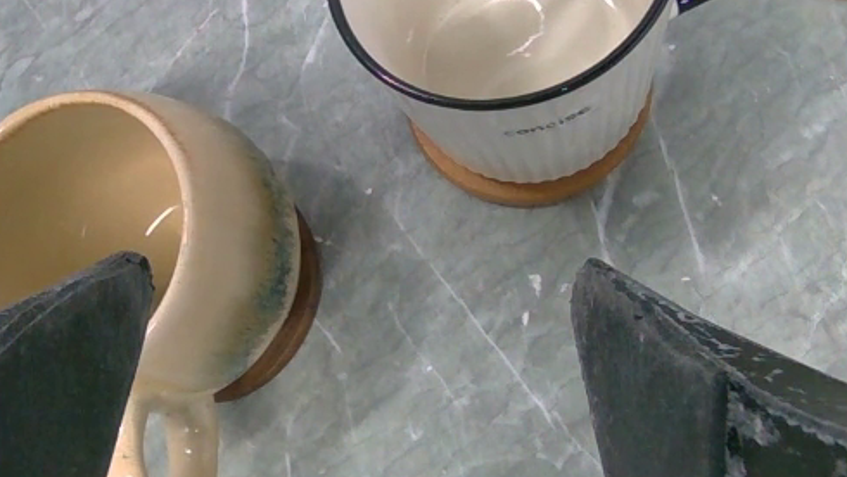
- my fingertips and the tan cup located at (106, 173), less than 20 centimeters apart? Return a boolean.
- true
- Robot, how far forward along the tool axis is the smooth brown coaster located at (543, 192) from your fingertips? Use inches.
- About 3.2 inches along the axis.
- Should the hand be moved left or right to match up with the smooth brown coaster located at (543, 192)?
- Right, I think.
